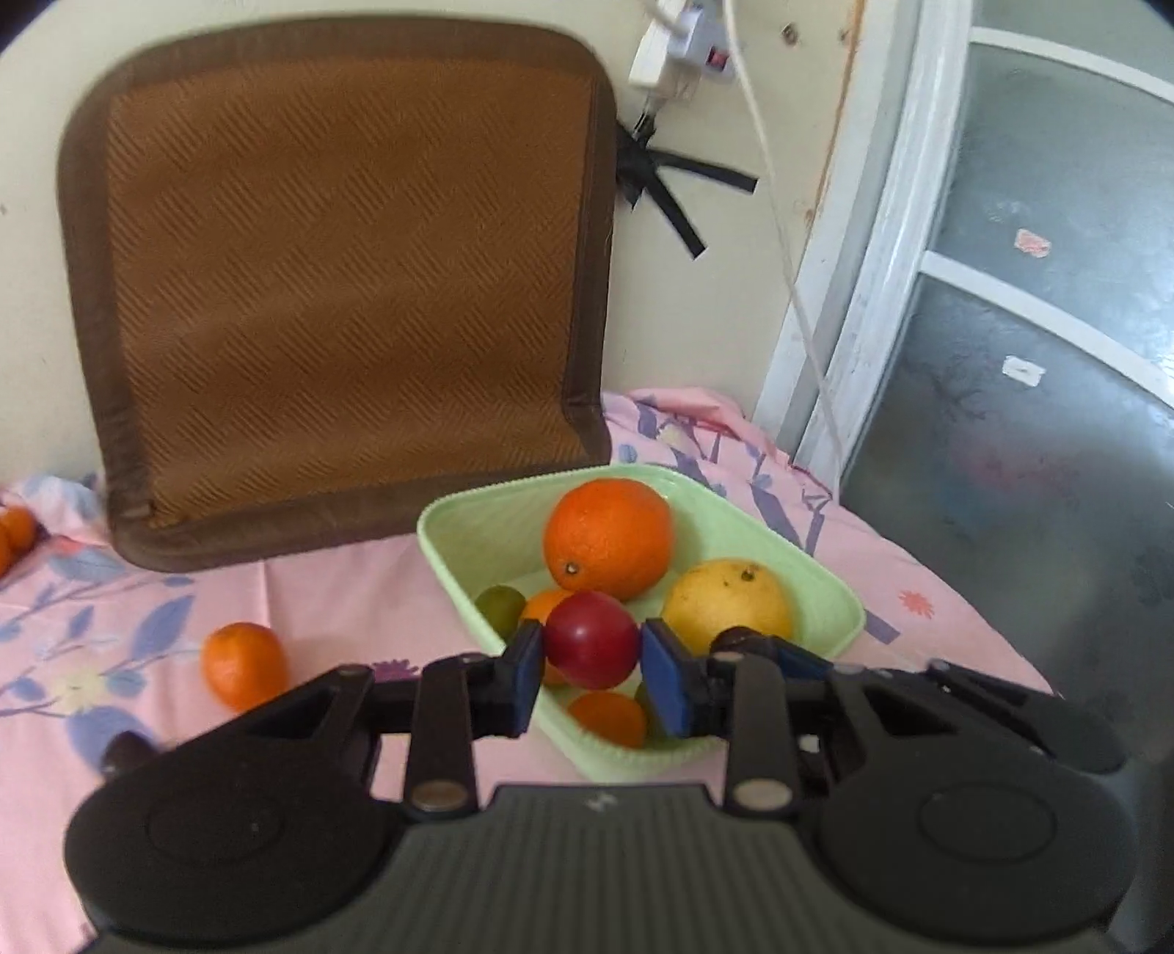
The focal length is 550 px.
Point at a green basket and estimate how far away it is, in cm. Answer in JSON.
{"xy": [830, 588], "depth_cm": 26.3}
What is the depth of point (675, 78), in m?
0.31
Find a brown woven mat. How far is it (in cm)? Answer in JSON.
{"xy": [338, 294], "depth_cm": 29.8}
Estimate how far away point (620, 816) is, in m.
0.05
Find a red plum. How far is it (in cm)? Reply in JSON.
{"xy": [591, 641], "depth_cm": 14.1}
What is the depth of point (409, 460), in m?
0.36
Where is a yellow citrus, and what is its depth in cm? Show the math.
Pixel: (727, 600)
Opposite edges: (658, 614), (789, 593)
Apparent span = sqrt((789 - 658)**2 + (614 - 593)**2) = 133 px
Physical span ~ 6.1 cm
Depth = focal length * physical span / apparent span = 550 * 6.1 / 133 = 25.2 cm
